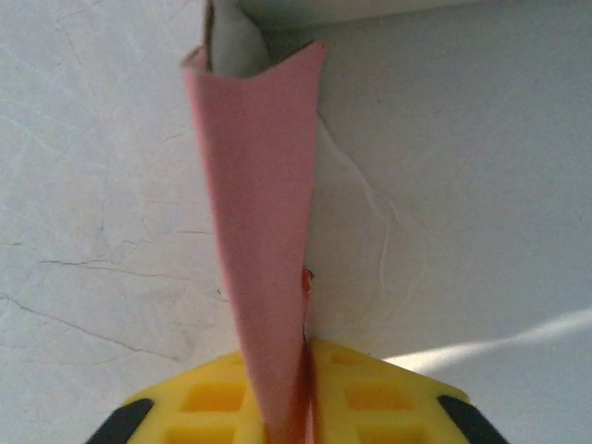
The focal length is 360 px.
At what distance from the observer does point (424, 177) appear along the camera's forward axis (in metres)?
0.121

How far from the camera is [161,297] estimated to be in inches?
4.66

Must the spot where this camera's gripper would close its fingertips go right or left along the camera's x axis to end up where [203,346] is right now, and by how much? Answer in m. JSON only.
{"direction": "left", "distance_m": 0.030}

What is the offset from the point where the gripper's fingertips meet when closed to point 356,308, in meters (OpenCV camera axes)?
(0.021, -0.007, 0.028)

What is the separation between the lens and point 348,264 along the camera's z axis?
12.0 cm

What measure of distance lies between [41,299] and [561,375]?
0.577ft

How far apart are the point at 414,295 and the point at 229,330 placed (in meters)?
0.063

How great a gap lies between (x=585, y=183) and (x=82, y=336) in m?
0.176

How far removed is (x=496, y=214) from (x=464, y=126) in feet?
0.104

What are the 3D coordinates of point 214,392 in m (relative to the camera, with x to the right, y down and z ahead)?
(-0.015, 0.033, 0.071)

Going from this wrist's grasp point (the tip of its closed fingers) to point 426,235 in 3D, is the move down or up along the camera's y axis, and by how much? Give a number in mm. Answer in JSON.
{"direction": "up", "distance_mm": 31}

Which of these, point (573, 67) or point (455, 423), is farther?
point (573, 67)

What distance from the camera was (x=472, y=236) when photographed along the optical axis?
4.80 inches

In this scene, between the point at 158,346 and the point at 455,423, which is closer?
the point at 455,423

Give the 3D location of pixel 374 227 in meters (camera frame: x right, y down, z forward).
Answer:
(0.028, 0.001, 0.121)

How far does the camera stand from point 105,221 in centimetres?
11.8

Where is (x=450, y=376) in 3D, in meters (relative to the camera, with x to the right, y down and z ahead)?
(0.054, 0.052, 0.122)

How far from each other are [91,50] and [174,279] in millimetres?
80

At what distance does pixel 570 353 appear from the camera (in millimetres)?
123

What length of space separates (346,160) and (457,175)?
3.8 centimetres

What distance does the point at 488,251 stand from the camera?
0.400 ft

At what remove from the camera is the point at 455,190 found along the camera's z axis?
0.122 m

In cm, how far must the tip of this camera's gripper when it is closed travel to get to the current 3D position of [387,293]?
4.4

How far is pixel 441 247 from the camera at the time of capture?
0.399ft
